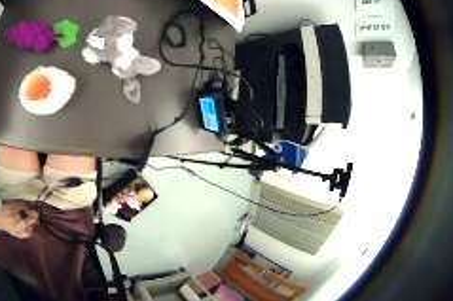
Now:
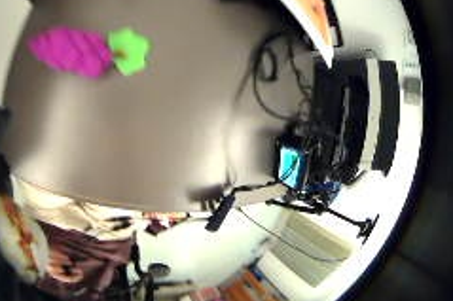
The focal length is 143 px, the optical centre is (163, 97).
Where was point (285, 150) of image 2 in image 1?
[201, 100]
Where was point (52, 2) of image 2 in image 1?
[17, 5]
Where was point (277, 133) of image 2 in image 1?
[196, 88]
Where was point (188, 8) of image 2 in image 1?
[110, 0]
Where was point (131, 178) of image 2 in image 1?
[69, 124]
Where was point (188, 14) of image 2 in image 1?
[110, 4]
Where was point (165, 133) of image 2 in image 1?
[92, 86]
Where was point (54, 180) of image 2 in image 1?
[14, 134]
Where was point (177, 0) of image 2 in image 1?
out of view
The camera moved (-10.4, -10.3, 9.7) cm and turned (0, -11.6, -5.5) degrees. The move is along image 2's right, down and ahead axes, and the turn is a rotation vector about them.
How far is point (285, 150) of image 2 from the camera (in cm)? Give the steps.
Same point in image 1: (201, 100)
Lens distortion: too large to triangulate
Depth: about 25.1 cm
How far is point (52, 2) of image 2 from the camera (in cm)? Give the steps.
Same point in image 1: (17, 5)
Lens distortion: too large to triangulate
Depth: about 20.9 cm
